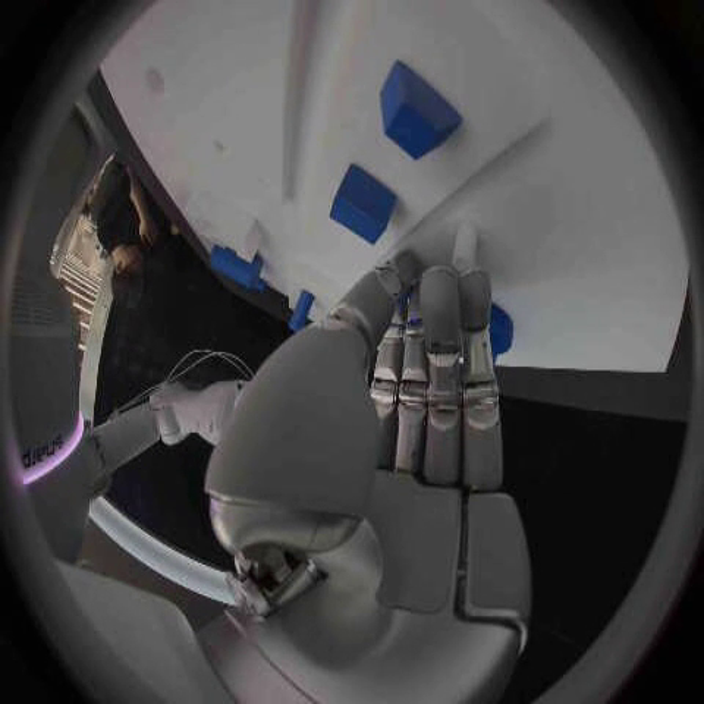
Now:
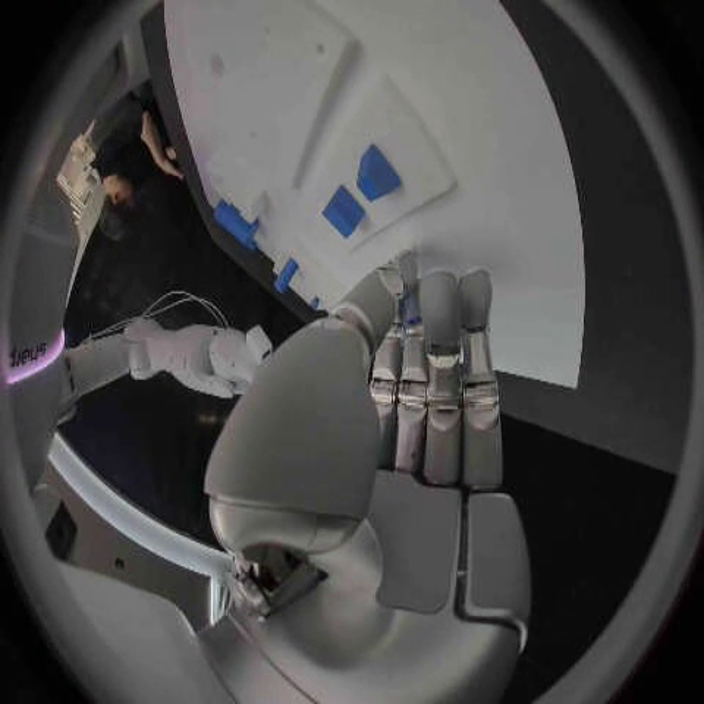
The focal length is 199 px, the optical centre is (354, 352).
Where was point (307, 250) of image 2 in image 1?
[321, 274]
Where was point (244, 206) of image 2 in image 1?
[238, 244]
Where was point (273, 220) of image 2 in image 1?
[274, 249]
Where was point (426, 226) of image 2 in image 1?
[495, 195]
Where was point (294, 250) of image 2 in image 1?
[305, 278]
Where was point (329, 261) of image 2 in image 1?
[351, 282]
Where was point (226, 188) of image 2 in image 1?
[216, 231]
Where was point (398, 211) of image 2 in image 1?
[453, 178]
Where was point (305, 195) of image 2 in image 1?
[304, 203]
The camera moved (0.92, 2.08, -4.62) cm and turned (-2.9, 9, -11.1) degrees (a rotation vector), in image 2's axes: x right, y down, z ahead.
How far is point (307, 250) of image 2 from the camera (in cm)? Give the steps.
In image 1: (321, 274)
Lens distortion: too large to triangulate
Depth by eye ≈ 21.3 cm
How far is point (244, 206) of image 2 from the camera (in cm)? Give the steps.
In image 1: (238, 244)
Lens distortion: too large to triangulate
Depth by eye ≈ 18.1 cm
